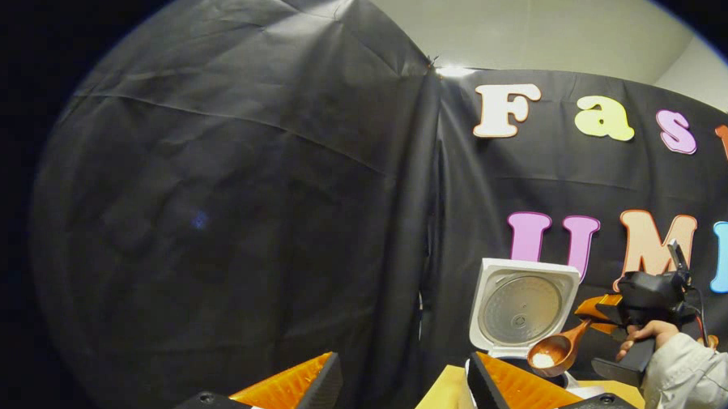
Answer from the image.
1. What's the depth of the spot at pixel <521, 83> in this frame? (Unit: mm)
804 mm
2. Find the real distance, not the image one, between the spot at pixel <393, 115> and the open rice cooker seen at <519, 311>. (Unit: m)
0.653 m
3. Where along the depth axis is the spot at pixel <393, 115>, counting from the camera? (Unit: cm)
69.1 cm
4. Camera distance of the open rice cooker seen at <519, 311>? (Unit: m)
0.438 m
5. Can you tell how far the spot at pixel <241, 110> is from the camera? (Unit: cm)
31.5 cm
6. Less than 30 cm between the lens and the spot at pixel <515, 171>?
no
